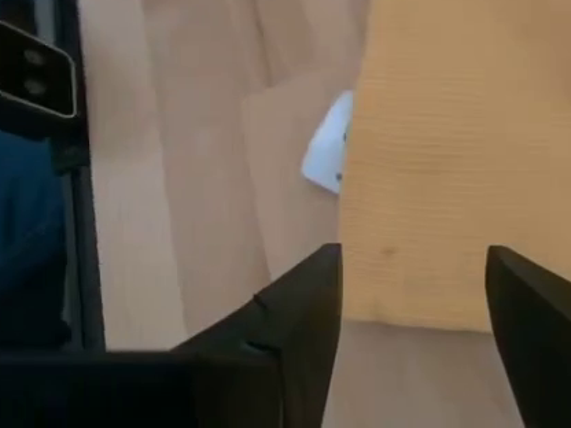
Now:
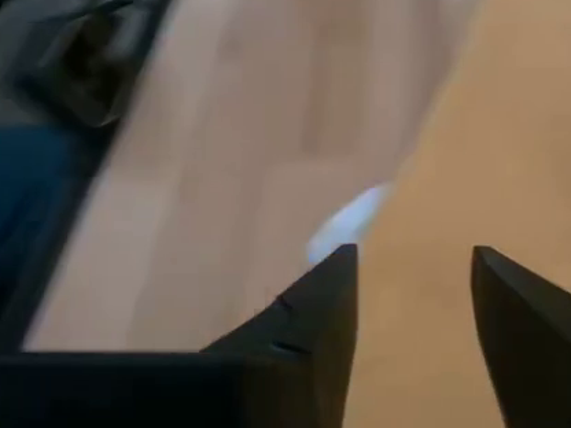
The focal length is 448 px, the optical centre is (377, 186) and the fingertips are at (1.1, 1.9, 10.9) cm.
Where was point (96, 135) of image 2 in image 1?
[74, 126]
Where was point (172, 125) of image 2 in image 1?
[136, 92]
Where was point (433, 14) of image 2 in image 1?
out of view
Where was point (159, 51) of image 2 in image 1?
[87, 20]
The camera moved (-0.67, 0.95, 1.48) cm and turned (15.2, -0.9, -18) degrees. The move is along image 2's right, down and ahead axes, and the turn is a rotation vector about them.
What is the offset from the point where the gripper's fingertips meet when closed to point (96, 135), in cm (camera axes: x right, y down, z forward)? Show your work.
In image 1: (74, 126)
Lens distortion: small, but there's too little parallax to triangulate reliably
Depth by eye: about 23.4 cm
Right of the camera = (x - centre x) * depth / focal length = (96 - 377) * 23.4 / 448 = -14.7 cm
Down from the camera = (y - centre y) * depth / focal length = (135 - 186) * 23.4 / 448 = -2.7 cm
From the fingertips = (right, down, depth) - fingertips = (-14.7, -2.7, 23.4) - (1.1, 1.9, 10.9) = (-15.8, -4.6, 12.5) cm
Between the fingers? no
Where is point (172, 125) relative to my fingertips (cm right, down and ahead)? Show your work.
In image 1: (136, 92)
Lens distortion: small
Corrected for the turn = (136, 92) rotated by (-15.2, 0.9, 18) degrees = (175, 145)
Shift in y = 145 - 125 = 20 px
Pixels from centre = 145 - 186 = -41 px
Depth = (focal length * move down - pixels from centre * move ahead) / shift = (448 * 0.95 - (-41) * 1.48) / 20 = (425.6 - (-60.68)) / 20 = 486.28 / 20 = 24.3 cm
Right of the camera = (x - centre x) * depth / focal length = (172 - 377) * 24.3 / 448 = -11.1 cm
Down from the camera = (y - centre y) * depth / focal length = (125 - 186) * 24.3 / 448 = -3.3 cm
From the fingertips = (right, down, depth) - fingertips = (-11.1, -3.3, 24.3) - (1.1, 1.9, 10.9) = (-12.2, -5.2, 13.4) cm
Between the fingers? no
